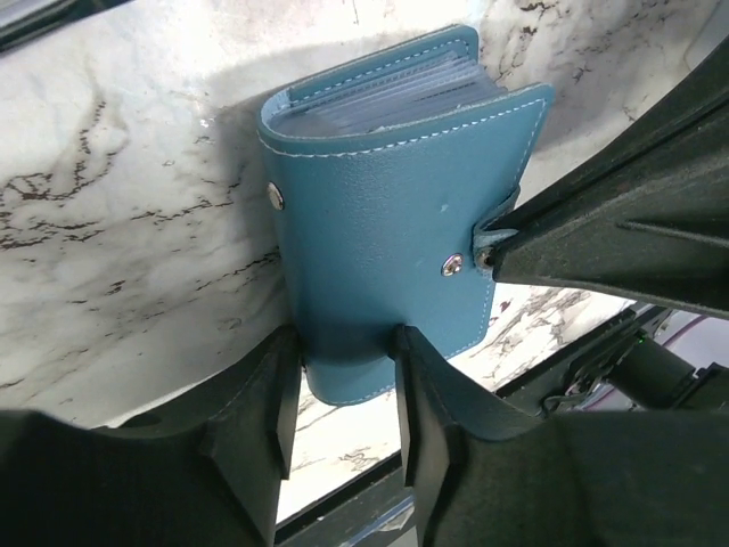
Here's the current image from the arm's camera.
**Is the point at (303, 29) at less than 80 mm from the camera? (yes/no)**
No

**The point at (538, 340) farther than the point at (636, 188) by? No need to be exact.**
The point at (538, 340) is 198 mm farther back.

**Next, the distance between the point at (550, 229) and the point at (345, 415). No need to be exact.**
Somewhere around 129 mm.

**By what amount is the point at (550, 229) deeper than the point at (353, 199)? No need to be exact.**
The gap is 20 mm.

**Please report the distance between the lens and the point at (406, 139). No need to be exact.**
Looks like 99 mm.

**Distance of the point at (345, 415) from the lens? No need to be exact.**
I'd say 208 mm.

